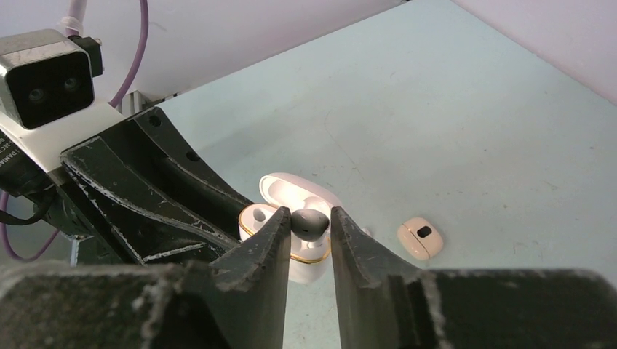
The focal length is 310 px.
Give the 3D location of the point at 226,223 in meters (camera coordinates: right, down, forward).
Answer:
(-0.053, 0.031, 0.196)

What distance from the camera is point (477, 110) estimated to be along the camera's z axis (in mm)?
518

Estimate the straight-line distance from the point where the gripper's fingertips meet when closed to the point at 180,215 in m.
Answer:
0.077

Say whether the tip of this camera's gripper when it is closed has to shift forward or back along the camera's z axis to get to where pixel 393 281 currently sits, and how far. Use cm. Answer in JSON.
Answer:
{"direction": "back", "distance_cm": 10.9}

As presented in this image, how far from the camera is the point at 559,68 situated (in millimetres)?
537

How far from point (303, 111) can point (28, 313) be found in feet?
1.892

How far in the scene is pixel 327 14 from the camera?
779 millimetres

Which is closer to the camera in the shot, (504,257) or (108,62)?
(504,257)

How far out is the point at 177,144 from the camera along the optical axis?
204mm

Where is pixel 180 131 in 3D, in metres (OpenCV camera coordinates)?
(-0.263, -0.088, 0.629)

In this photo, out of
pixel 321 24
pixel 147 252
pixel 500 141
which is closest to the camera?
pixel 147 252

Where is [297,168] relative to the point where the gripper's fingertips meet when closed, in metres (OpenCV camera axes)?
(-0.021, -0.029, 0.367)

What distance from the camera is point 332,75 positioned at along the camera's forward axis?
0.638 meters

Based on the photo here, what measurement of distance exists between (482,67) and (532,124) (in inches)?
5.97

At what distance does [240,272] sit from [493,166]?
473 millimetres

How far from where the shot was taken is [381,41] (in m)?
0.674

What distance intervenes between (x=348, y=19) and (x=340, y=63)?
0.236 meters

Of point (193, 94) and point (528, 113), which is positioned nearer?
point (528, 113)

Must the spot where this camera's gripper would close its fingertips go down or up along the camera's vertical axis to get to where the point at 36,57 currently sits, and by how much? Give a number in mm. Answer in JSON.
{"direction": "up", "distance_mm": 76}

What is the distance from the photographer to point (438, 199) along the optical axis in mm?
439

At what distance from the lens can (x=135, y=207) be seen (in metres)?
0.169

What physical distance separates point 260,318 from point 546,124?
1.841ft

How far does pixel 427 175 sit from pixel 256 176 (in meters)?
0.271

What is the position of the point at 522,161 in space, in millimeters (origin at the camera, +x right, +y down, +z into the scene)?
(305, -19, 448)

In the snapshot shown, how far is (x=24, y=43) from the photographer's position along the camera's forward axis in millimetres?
157

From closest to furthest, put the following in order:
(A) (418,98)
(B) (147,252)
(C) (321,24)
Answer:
(B) (147,252) → (A) (418,98) → (C) (321,24)

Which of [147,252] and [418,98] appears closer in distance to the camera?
[147,252]
